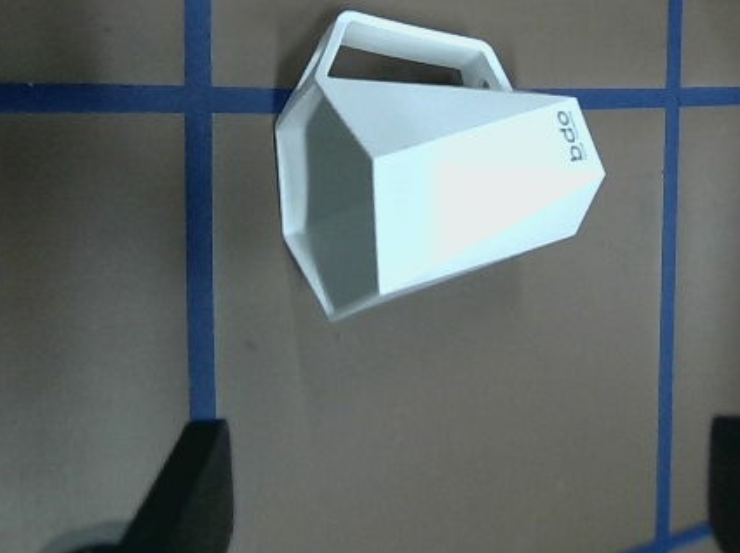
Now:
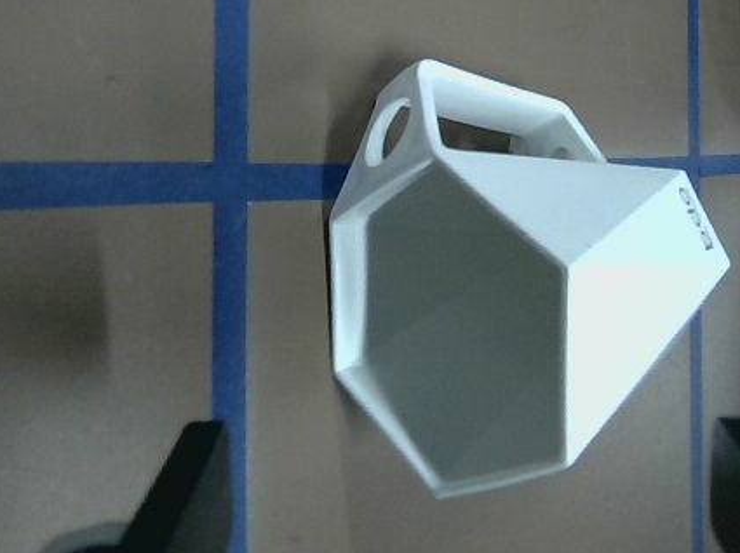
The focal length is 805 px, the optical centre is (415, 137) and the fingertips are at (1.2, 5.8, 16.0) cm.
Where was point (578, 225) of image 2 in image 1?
[411, 132]
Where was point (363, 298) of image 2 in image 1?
[304, 185]
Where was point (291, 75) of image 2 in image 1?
[246, 21]
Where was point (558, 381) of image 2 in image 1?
[374, 239]
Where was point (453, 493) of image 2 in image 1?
[336, 317]
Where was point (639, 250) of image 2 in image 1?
[476, 155]
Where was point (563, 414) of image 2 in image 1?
[376, 262]
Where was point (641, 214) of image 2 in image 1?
[490, 128]
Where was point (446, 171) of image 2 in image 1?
[323, 93]
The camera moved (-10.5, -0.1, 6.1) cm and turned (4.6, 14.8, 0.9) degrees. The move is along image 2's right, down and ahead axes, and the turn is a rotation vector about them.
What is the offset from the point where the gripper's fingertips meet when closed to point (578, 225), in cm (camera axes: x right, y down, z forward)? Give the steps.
In image 1: (411, 132)
Lens distortion: small
Without the rotation = (411, 132) rotated by (-4.6, -14.8, -0.9) degrees = (198, 200)
Shift in x = 198 - 578 = -380 px
Pixels from centre = 198 - 415 = -217 px
Depth = (focal length * move right - pixels from centre * move ahead) / shift = (805 * (-10.5) - (-217) * 6.1) / (-380) = (-8452.5 - (-1323.7)) / (-380) = -7128.8 / (-380) = 18.8 cm
Right of the camera = (x - centre x) * depth / focal length = (578 - 415) * 18.8 / 805 = 3.8 cm
Down from the camera = (y - centre y) * depth / focal length = (225 - 137) * 18.8 / 805 = 2.1 cm
Offset = (right, down, depth) - fingertips = (3.8, 2.1, 18.8) - (1.2, 5.8, 16.0) = (2.6, -3.7, 2.8) cm
If I closed now, would that point be between the fingertips? no
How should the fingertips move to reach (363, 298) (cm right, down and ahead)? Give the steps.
In image 1: (304, 185)
Lens distortion: small
Without the rotation = (304, 185) rotated by (-4.6, -14.8, -0.9) degrees = (78, 260)
Shift in x = 78 - 363 = -285 px
Pixels from centre = 78 - 415 = -337 px
Depth = (focal length * move right - pixels from centre * move ahead) / shift = (805 * (-10.5) - (-337) * 6.1) / (-285) = (-8452.5 - (-2055.7)) / (-285) = -6396.8 / (-285) = 22.4 cm
Right of the camera = (x - centre x) * depth / focal length = (363 - 415) * 22.4 / 805 = -1.4 cm
Down from the camera = (y - centre y) * depth / focal length = (298 - 137) * 22.4 / 805 = 4.5 cm
Offset = (right, down, depth) - fingertips = (-1.4, 4.5, 22.4) - (1.2, 5.8, 16.0) = (-2.6, -1.3, 6.4) cm
If I closed now, would that point be between the fingertips? no
